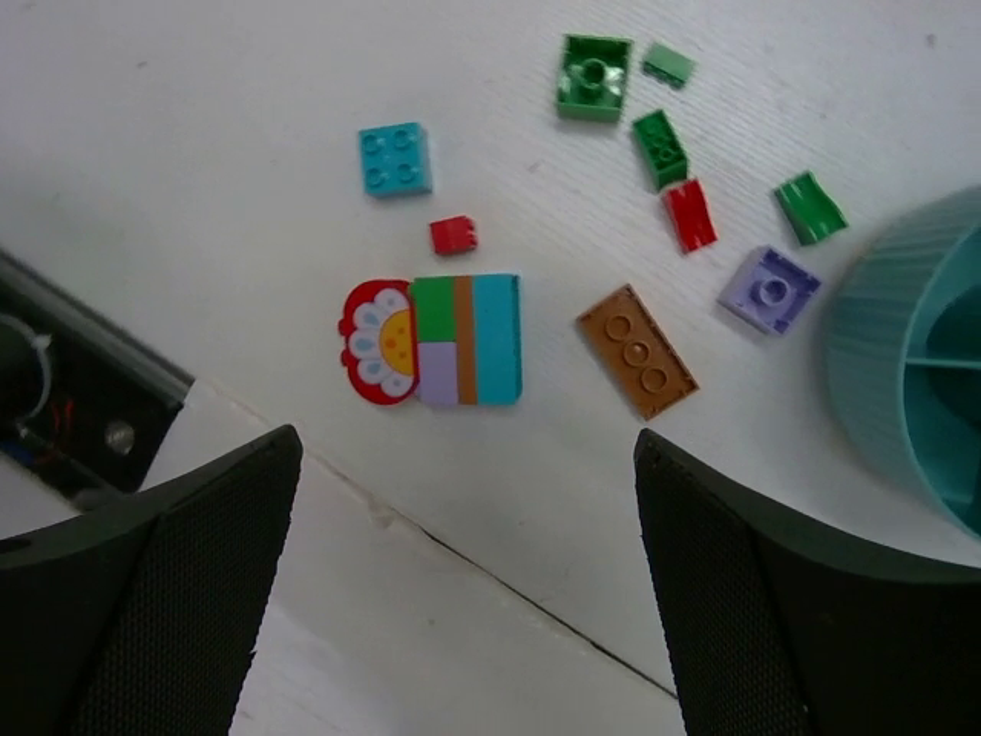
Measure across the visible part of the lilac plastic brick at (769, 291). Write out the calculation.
Physical size ≈ 3.4 cm
Endpoints: (739, 270), (799, 312)
Apparent size = √((799 − 739)² + (312 − 270)²) = 73 px
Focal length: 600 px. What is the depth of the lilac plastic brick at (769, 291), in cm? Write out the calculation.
Distance from the camera = focal length × physical size ÷ apparent size = 600 × 3.4 ÷ 73 = 27.9 cm
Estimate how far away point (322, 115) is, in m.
0.320
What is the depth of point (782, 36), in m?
0.280
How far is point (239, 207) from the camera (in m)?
0.336
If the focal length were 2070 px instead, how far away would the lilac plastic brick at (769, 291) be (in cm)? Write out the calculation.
Distance from the camera = focal length × physical size ÷ apparent size = 2070 × 3.4 ÷ 73 = 96.4 cm
